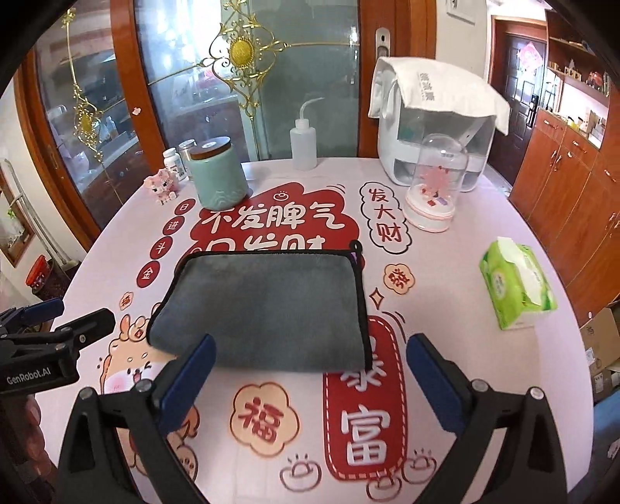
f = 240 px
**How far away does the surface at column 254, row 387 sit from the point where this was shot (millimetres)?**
Estimated at 251mm.

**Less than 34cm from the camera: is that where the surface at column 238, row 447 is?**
Yep.

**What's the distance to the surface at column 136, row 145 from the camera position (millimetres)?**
Looks like 1247mm.

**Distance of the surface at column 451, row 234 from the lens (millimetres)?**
The surface at column 451, row 234 sits about 396mm away.

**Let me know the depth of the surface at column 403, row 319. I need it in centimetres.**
Approximately 29.8cm.

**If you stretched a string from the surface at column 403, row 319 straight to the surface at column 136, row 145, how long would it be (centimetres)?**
It's about 198.1cm.

